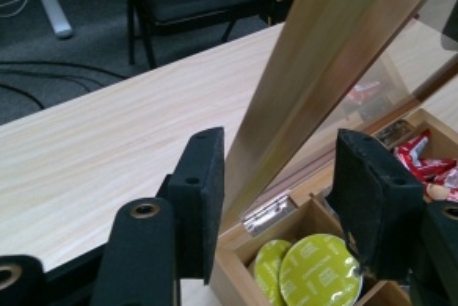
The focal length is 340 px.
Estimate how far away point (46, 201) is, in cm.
30.2
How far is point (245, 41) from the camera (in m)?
0.49
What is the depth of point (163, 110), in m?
0.39
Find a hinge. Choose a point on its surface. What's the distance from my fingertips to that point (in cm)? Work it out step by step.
Where the fingertips would meet: at (281, 162), depth: about 11.4 cm
Hinge: at (276, 209), depth: about 23.1 cm
Forward = object depth - fingertip depth = 23.1 - 11.4 = 11.7 cm
Right of the fingertips: about 0.7 cm
Down from the fingertips: about 4.0 cm
Straight-line distance = sqrt(forward^2 + right^2 + down^2) = sqrt(11.7^2 + 0.7^2 + 4.0^2) = 12.4 cm
